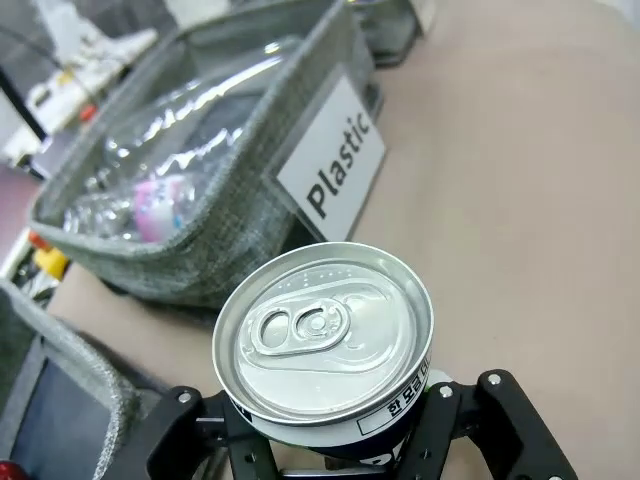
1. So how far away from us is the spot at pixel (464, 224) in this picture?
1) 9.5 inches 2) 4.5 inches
1
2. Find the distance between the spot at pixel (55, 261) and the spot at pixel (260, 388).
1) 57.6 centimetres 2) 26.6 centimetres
1
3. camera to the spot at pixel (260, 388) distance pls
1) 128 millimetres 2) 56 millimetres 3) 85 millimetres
3
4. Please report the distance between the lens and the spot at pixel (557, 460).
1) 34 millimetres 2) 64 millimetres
2
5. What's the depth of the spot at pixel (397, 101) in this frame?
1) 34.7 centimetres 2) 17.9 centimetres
1
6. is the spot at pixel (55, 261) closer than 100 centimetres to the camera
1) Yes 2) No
1
